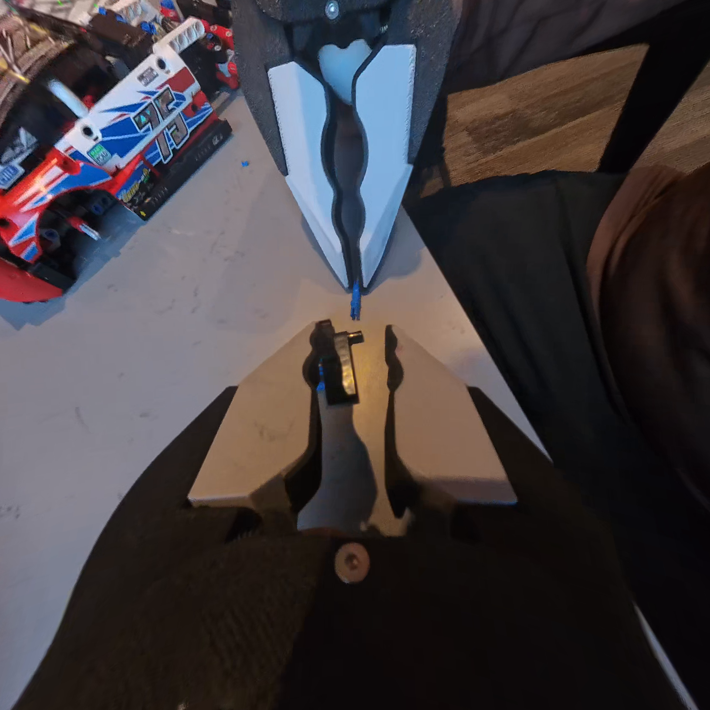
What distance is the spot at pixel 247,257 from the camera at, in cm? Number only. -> 19.5
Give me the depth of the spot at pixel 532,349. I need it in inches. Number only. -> 9.8
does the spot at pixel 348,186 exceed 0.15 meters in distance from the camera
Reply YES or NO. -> YES
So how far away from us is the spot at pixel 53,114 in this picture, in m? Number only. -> 0.176
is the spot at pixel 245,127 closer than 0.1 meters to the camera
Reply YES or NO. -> NO
